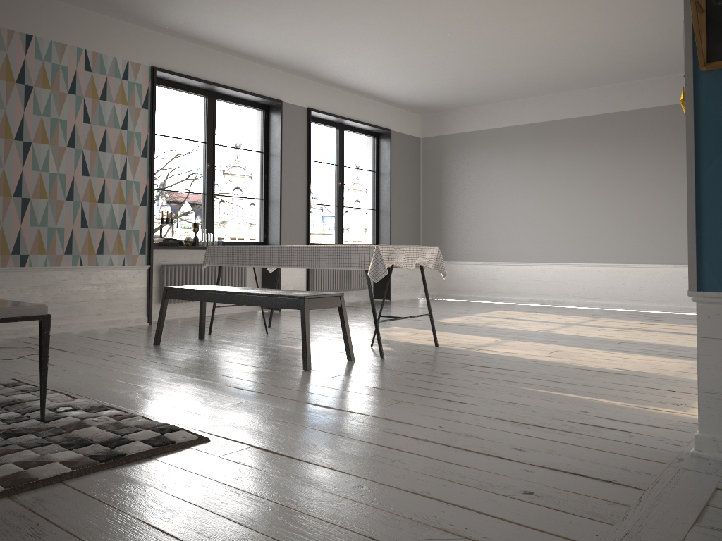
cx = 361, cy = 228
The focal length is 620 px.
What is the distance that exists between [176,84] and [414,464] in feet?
18.7

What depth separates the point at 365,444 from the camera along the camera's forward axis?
2.38 metres

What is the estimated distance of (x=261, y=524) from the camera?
66.0 inches

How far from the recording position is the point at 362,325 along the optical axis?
6.24m

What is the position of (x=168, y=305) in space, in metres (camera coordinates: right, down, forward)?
(-2.10, 0.85, 6.80)

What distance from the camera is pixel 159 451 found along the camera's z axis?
2254 mm

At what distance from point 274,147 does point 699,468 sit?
6.35m

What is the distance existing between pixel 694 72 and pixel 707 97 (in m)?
0.11

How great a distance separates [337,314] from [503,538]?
18.9 ft

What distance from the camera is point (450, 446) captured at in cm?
236

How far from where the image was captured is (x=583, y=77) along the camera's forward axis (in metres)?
8.01

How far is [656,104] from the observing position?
8.01m

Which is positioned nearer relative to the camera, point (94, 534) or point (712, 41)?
point (94, 534)

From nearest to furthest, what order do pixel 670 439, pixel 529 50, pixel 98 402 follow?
1. pixel 670 439
2. pixel 98 402
3. pixel 529 50

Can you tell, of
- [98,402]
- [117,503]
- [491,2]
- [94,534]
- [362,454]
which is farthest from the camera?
[491,2]

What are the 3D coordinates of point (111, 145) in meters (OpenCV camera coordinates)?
(-2.41, -0.80, 6.01)

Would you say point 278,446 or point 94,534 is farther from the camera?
point 278,446

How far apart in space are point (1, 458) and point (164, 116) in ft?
140

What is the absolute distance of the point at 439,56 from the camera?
7.21 meters

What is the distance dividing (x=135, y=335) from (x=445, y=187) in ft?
19.1

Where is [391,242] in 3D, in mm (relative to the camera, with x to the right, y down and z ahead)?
(470, 227, 9564)

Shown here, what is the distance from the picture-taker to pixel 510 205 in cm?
924

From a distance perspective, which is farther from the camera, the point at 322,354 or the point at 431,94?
the point at 431,94
